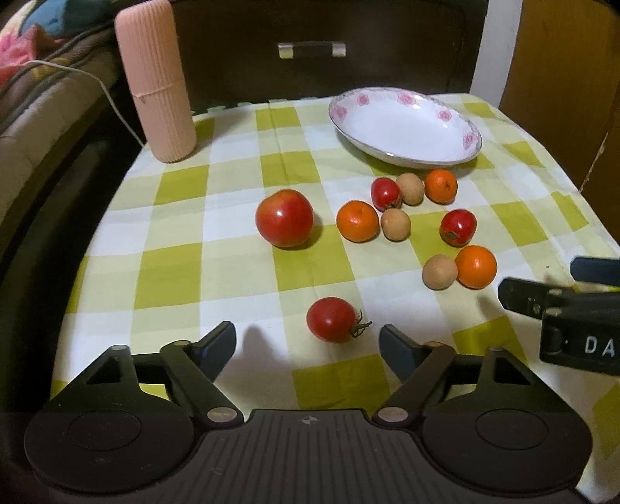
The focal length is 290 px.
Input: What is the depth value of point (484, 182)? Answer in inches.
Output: 10.9 in
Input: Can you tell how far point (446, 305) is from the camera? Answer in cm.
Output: 19.5 cm
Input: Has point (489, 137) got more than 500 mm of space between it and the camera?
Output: no
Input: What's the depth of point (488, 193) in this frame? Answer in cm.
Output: 26.8 cm
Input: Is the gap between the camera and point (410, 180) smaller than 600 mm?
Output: yes
